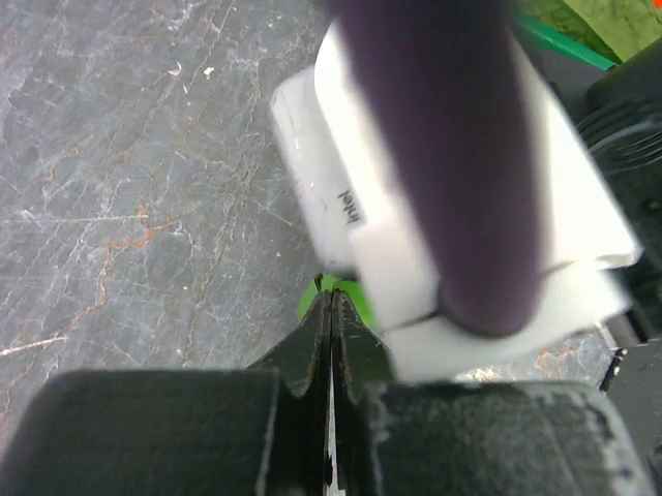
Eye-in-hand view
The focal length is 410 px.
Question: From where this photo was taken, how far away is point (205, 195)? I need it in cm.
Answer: Point (205, 195) sits about 27.8 cm away.

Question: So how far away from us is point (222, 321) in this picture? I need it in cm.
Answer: I'd estimate 25.4 cm.

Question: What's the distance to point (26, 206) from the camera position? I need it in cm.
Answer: Depth: 26.8 cm.

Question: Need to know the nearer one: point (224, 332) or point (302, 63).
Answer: It looks like point (224, 332) is nearer.

